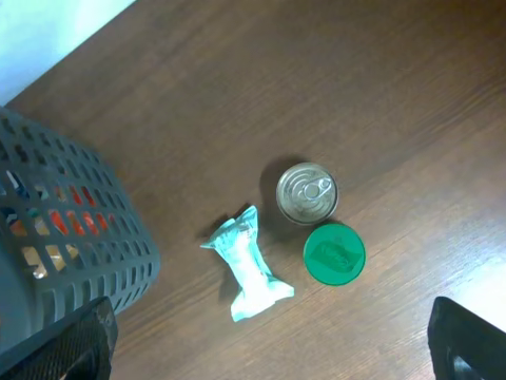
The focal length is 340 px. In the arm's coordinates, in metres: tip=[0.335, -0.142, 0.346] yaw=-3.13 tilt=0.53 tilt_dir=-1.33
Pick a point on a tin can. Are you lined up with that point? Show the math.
Tin can: at (306, 193)
Where the gripper would land: (309, 243)
Error right in the image ≈ -0.006 m
Error up in the image ≈ 0.057 m
Image right, in the arm's axes = (cos(yaw), sin(yaw)) = (cos(-3.13), sin(-3.13)) = (-1.000, -0.012)
Image up, in the arm's axes = (-sin(yaw), cos(yaw)) = (0.012, -1.000)
Move = error right × image right + error up × image up = -0.006 × (-1.000, -0.012) + 0.057 × (0.012, -1.000) = (0.007, -0.057) m
Goal = tip + move = (0.335, -0.142) + (0.007, -0.057) = (0.342, -0.199) m
Distance to move = √(0.007² + (-0.057)²) = 0.057 m
Lined up (within 0.02 m)? 0.057 ≥ 0.02, so no
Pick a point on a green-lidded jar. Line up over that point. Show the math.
Green-lidded jar: at (334, 253)
Where the gripper would land: (309, 243)
Error right in the image ≈ 0.026 m
Error up in the image ≈ -0.010 m
Image right, in the arm's axes = (cos(yaw), sin(yaw)) = (cos(-3.13), sin(-3.13)) = (-1.000, -0.012)
Image up, in the arm's axes = (-sin(yaw), cos(yaw)) = (0.012, -1.000)
Move = error right × image right + error up × image up = 0.026 × (-1.000, -0.012) + (-0.010) × (0.012, -1.000) = (-0.026, 0.010) m
Goal = tip + move = (0.335, -0.142) + (-0.026, 0.010) = (0.309, -0.132) m
Distance to move = √((-0.026)² + 0.010²) = 0.028 m
Lined up to begin with (within 0.02 m)? 0.028 ≥ 0.02, so no
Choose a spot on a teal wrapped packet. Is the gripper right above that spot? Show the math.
Teal wrapped packet: at (248, 264)
Where the gripper would land: (309, 243)
Error right in the image ≈ -0.076 m
Error up in the image ≈ -0.029 m
Image right, in the arm's axes = (cos(yaw), sin(yaw)) = (cos(-3.13), sin(-3.13)) = (-1.000, -0.012)
Image up, in the arm's axes = (-sin(yaw), cos(yaw)) = (0.012, -1.000)
Move = error right × image right + error up × image up = -0.076 × (-1.000, -0.012) + (-0.029) × (0.012, -1.000) = (0.076, 0.030) m
Goal = tip + move = (0.335, -0.142) + (0.076, 0.030) = (0.411, -0.112) m
Distance to move = √(0.076² + 0.030²) = 0.082 m
Lined up (within 0.02 m)? 0.082 ≥ 0.02, so no
